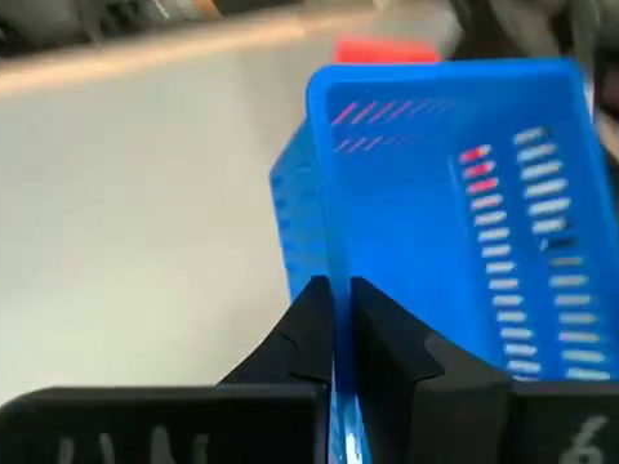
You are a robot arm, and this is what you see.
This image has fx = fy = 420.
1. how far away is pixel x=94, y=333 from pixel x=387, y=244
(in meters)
That's roughly 0.192 meters.
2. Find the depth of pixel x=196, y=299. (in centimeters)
Around 28.2 centimeters.
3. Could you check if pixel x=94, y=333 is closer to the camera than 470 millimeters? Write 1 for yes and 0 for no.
1
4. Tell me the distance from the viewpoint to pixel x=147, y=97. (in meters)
0.331 meters.
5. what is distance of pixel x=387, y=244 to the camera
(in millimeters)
It's about 168 millimeters away.
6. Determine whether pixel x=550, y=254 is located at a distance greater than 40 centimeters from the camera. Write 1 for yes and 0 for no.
0
